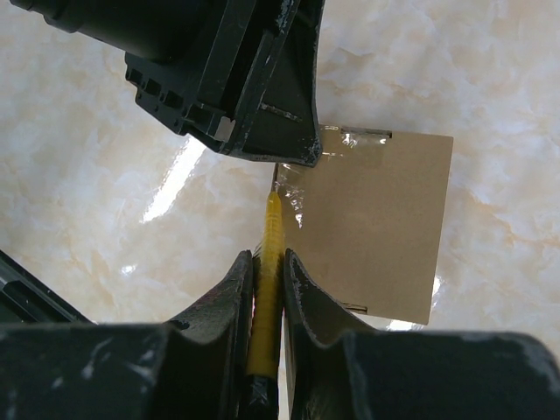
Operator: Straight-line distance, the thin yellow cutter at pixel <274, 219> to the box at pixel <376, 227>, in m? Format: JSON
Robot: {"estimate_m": 0.075}
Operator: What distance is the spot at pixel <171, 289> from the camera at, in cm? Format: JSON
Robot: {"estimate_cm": 28.6}
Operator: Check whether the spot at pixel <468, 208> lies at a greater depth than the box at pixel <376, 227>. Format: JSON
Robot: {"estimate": true}
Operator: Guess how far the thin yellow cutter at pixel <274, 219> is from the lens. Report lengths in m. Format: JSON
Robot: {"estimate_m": 0.158}
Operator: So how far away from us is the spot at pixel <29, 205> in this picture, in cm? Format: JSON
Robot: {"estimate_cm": 30.7}
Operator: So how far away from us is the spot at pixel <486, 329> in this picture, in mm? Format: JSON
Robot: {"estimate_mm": 250}
